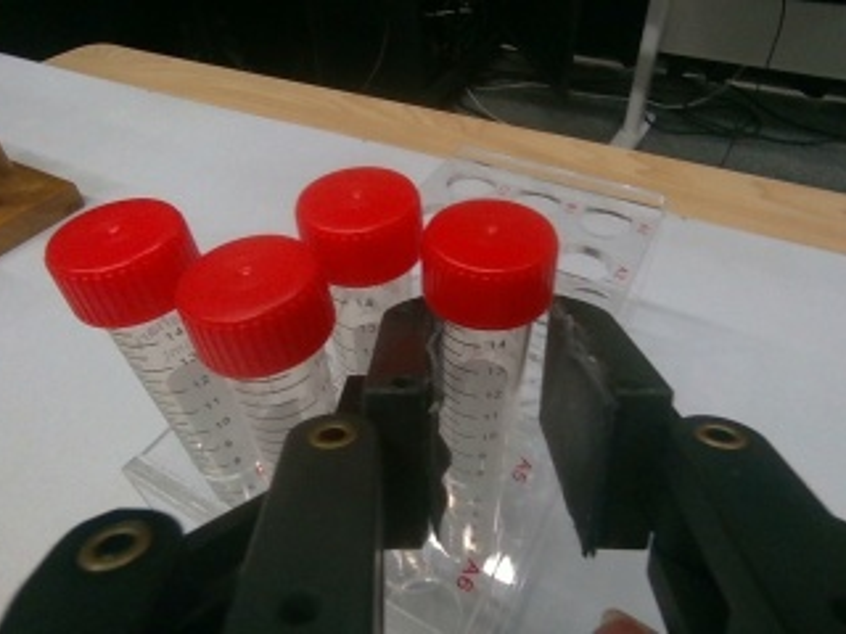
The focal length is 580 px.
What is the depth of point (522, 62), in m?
2.016
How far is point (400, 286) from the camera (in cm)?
8.4
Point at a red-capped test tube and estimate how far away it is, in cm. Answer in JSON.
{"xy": [255, 307], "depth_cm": 7.6}
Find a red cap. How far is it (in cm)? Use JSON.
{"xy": [122, 249], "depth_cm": 8.5}
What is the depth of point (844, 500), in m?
0.187
